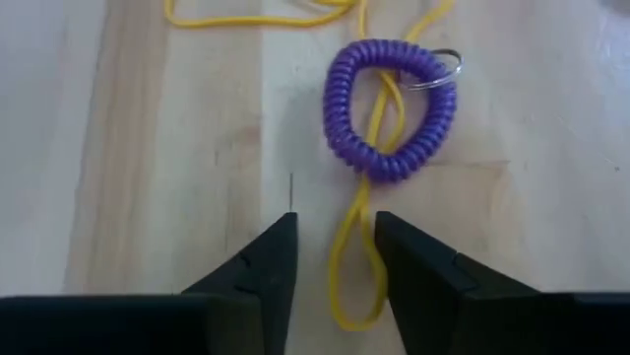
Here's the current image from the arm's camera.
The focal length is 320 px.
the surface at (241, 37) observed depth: 5.4 in.
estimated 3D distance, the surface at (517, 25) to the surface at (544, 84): 1.1 in.
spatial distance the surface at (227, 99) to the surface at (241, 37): 1.2 in.
